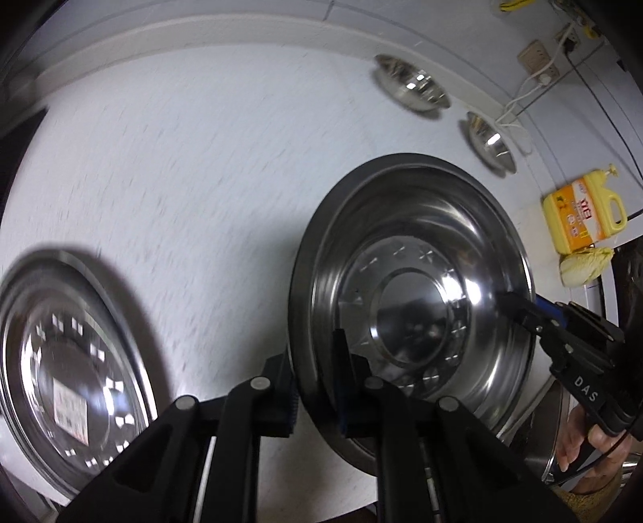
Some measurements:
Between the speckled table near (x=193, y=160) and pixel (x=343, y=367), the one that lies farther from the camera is the speckled table near (x=193, y=160).
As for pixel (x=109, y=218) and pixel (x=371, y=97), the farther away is pixel (x=371, y=97).
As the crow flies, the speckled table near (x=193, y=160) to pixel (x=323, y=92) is 16.8 centimetres.
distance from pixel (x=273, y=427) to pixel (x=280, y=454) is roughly 9.6 centimetres
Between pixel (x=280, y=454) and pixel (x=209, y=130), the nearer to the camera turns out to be pixel (x=280, y=454).
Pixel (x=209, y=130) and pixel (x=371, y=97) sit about 20.5 centimetres from each other.
